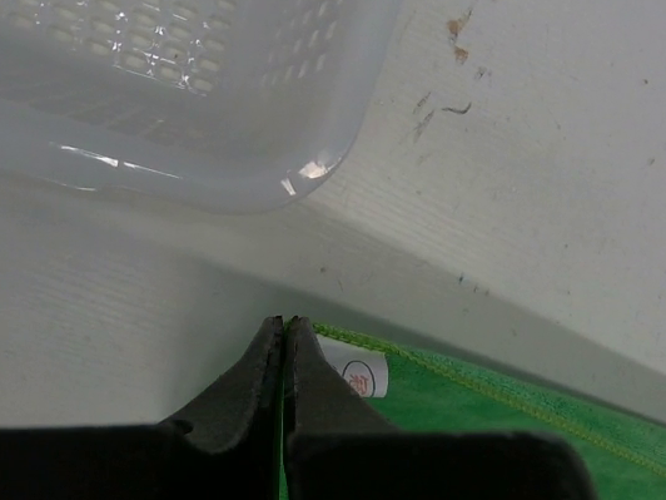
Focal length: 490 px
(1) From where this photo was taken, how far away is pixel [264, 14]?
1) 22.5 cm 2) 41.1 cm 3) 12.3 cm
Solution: 1)
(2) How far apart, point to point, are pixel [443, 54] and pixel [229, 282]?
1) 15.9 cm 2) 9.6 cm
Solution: 1)
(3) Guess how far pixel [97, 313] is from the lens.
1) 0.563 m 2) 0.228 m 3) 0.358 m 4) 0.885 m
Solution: 2)
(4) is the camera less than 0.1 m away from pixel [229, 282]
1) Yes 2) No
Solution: 2)
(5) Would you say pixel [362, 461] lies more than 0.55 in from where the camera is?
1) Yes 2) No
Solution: 1)
